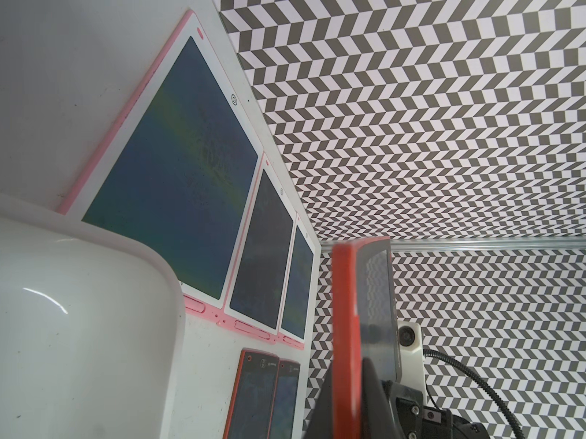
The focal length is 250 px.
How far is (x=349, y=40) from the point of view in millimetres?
346

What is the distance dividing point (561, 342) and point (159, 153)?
39.82 inches

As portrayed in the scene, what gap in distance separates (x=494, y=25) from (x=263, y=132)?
1.223 feet

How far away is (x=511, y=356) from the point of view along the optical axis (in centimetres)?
61.0

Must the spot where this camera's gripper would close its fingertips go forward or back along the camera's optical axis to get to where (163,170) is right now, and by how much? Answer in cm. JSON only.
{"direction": "forward", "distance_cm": 18.1}

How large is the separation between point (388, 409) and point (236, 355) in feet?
1.224

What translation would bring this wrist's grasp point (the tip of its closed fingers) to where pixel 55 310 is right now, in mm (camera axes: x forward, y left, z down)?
(80, 159, 1)

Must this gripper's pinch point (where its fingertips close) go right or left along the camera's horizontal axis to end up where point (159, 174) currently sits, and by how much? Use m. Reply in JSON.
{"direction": "left", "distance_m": 0.145}

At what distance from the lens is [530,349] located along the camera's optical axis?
0.602 metres

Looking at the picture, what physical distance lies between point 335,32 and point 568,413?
97.5 centimetres

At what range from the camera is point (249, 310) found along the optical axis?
0.423m

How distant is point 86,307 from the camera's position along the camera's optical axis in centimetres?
18.1

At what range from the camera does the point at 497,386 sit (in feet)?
1.954

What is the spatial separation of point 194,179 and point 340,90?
0.268 meters

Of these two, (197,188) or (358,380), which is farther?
(197,188)

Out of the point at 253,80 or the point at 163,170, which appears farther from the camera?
the point at 253,80

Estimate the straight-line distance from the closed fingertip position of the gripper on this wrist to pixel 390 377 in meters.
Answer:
0.136

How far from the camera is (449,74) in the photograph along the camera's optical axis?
35.6cm

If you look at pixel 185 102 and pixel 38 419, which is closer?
pixel 38 419

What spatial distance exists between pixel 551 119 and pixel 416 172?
236mm

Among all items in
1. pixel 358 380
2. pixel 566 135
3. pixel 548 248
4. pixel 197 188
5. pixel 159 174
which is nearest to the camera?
pixel 358 380

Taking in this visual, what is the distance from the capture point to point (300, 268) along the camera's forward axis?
2.161 feet

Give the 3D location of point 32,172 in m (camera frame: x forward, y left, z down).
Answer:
(0.181, 0.165, -0.028)

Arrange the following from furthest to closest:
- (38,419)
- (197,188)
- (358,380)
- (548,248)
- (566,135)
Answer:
(548,248) > (566,135) > (197,188) > (38,419) > (358,380)

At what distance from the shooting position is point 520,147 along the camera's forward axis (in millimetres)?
431

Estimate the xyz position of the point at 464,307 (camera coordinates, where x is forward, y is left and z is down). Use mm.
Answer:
(695, -535, 258)

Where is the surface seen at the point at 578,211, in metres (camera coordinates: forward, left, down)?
(0.555, -0.754, -0.022)
